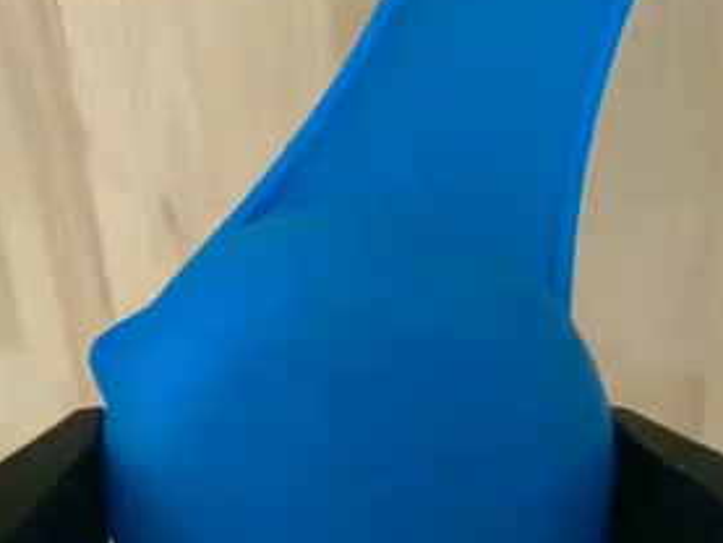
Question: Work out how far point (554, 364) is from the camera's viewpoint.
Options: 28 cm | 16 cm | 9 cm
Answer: 9 cm

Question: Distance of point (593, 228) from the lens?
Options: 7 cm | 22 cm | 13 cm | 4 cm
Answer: 22 cm

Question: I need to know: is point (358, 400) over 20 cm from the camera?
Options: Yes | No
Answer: No

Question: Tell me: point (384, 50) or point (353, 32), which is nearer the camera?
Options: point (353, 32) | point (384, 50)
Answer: point (384, 50)

